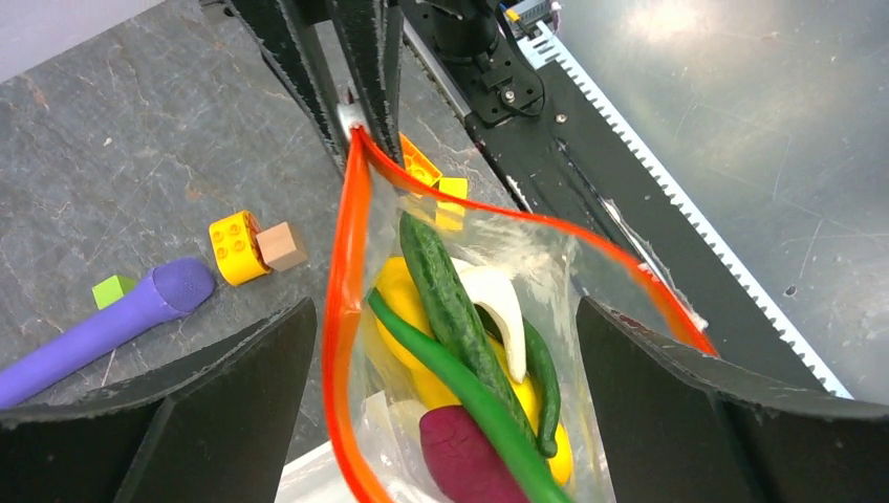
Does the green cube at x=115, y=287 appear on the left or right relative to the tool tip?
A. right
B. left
B. left
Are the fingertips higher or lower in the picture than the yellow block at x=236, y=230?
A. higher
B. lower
B. lower
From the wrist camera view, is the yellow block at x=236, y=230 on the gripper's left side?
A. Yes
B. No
A. Yes
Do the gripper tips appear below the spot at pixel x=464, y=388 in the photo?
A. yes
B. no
B. no
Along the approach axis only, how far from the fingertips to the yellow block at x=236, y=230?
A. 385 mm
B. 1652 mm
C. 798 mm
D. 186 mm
D. 186 mm
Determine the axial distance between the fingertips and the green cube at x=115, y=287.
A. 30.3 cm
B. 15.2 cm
B. 15.2 cm
